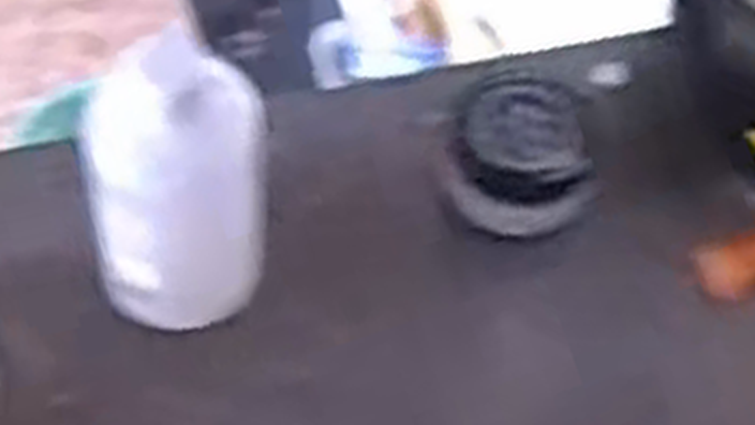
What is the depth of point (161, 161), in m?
0.57
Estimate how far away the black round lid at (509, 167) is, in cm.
65.2
